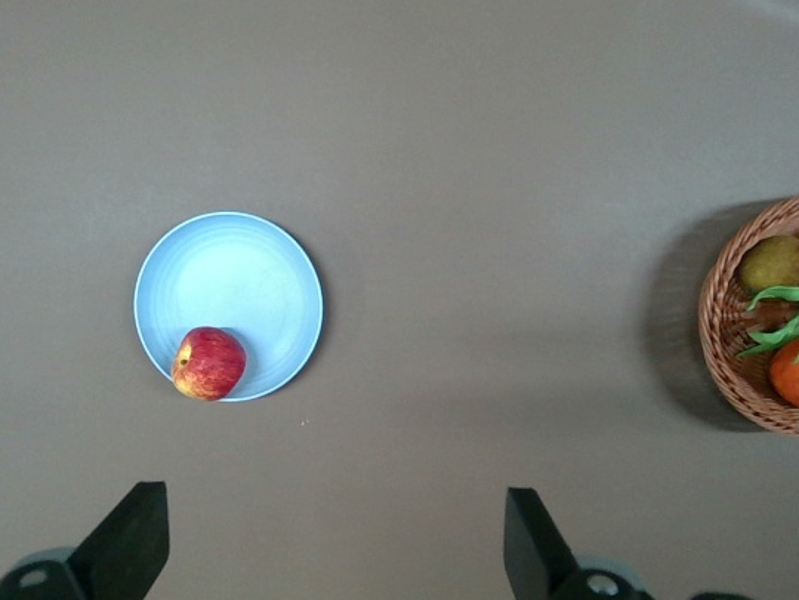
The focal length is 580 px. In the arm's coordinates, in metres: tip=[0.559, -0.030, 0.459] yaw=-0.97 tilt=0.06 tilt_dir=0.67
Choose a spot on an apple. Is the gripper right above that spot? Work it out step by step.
Apple: pixel (209, 365)
Spot straight below the gripper: (366, 350)
Error right in the image ≈ -0.155 m
Error up in the image ≈ -0.005 m
Image right, in the arm's axes = (cos(yaw), sin(yaw)) = (cos(-0.97), sin(-0.97)) = (0.565, -0.825)
Image up, in the arm's axes = (-sin(yaw), cos(yaw)) = (0.825, 0.565)
Move = error right × image right + error up × image up = -0.155 × (0.565, -0.825) + (-0.005) × (0.825, 0.565) = (-0.092, 0.125) m
Target = tip + move = (0.559, -0.030) + (-0.092, 0.125) = (0.467, 0.095) m
Length of the move = √((-0.092)² + 0.125²) = 0.155 m
Lined up (within 0.02 m)? 0.155 ≥ 0.02, so no
